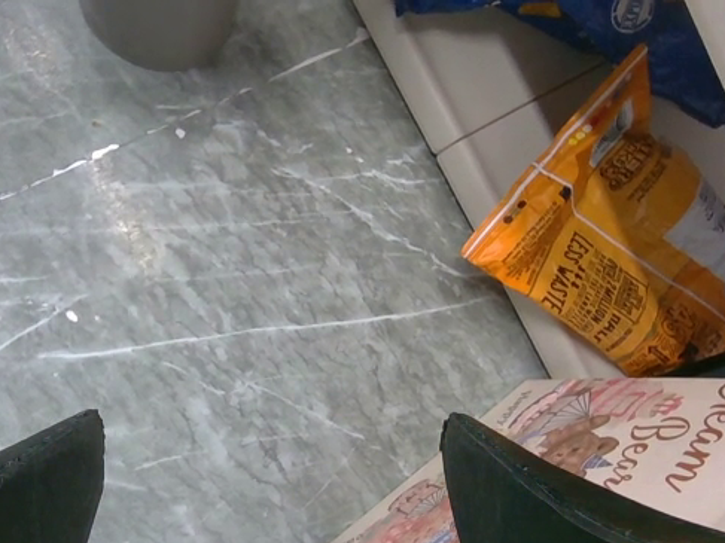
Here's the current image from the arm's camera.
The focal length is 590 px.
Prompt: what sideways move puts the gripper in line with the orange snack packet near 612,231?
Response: right 9.1 in

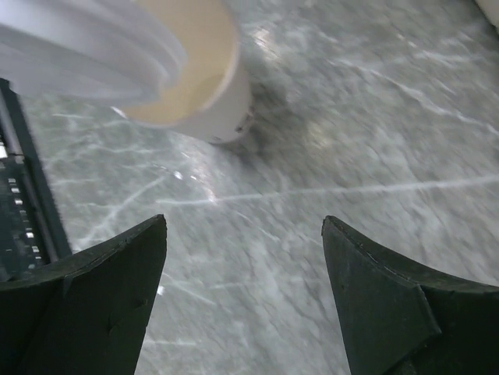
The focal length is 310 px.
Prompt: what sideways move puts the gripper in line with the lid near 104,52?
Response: left 1.8 in

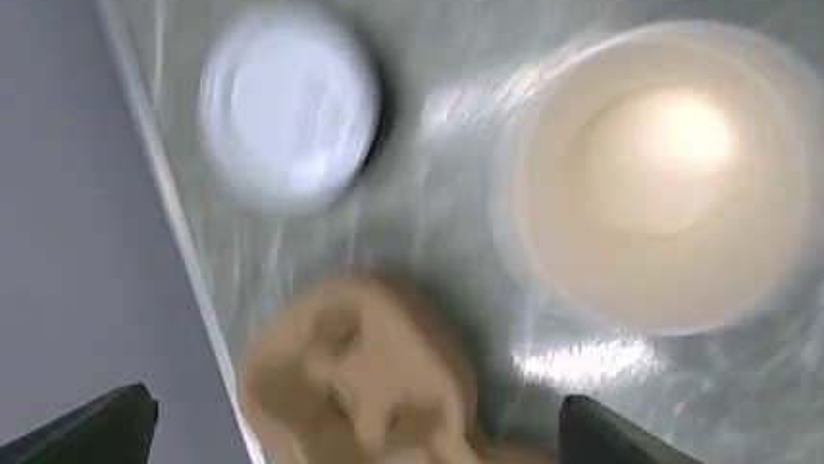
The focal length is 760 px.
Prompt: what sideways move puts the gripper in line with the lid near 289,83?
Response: left 1.8 in

